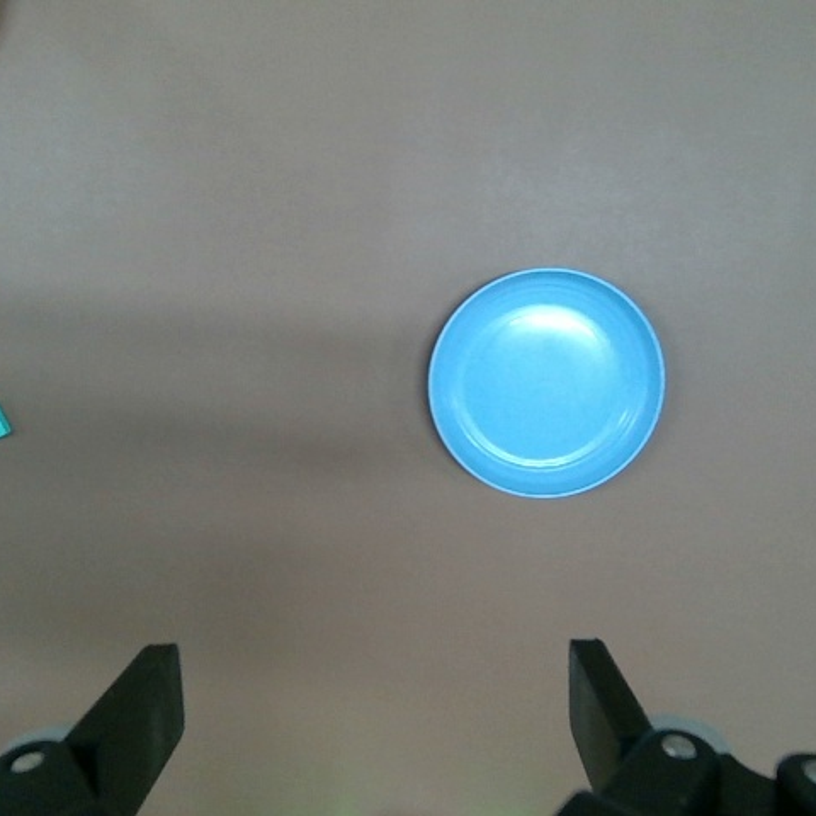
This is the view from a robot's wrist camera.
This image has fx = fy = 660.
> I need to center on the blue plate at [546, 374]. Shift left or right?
right
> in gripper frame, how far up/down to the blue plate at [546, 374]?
up 4.4 centimetres
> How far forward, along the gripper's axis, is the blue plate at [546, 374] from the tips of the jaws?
41.0 centimetres
